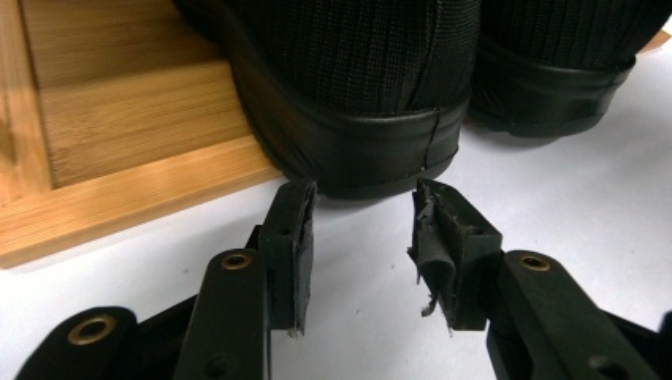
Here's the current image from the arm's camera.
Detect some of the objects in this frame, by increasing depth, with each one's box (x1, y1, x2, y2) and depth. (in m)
black shoe: [174, 0, 480, 198], 0.107 m
bamboo wooden tray: [0, 0, 279, 268], 0.154 m
black shoe: [469, 0, 672, 136], 0.154 m

